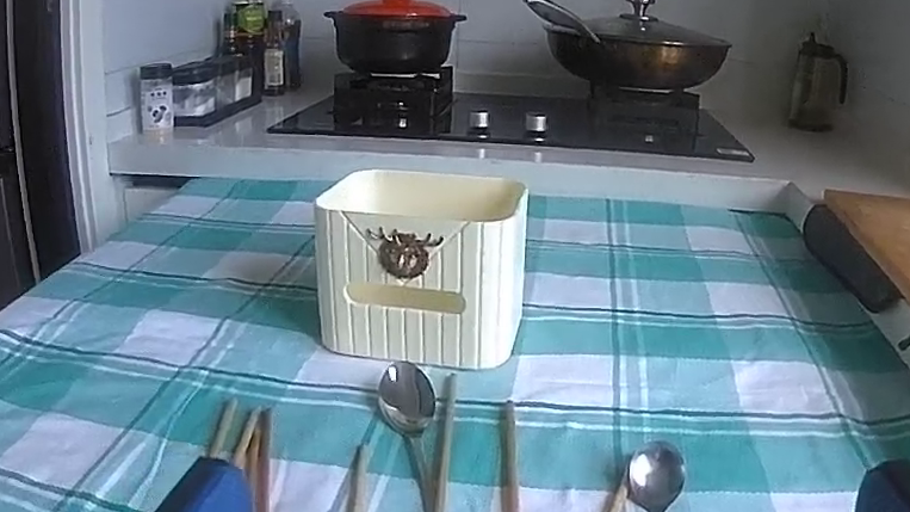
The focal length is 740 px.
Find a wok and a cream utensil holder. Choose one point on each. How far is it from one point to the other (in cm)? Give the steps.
Wok: at (638, 53), depth ~ 112.3 cm
Cream utensil holder: at (423, 282), depth ~ 56.2 cm
Gap in the image plane ~ 40.6 cm
Depth gap = 112.3 - 56.2 = 56.1 cm
Straight-line distance = sqrt(gap in the image plane**2 + depth gap**2) = sqrt(40.6**2 + 56.1**2) = 69.3 cm
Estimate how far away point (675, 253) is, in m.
0.861
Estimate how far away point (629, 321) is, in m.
0.687
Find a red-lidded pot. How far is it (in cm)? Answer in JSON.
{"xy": [394, 29], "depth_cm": 117.4}
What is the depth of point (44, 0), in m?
0.856
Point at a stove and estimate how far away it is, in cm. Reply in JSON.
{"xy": [517, 121], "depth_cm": 120.6}
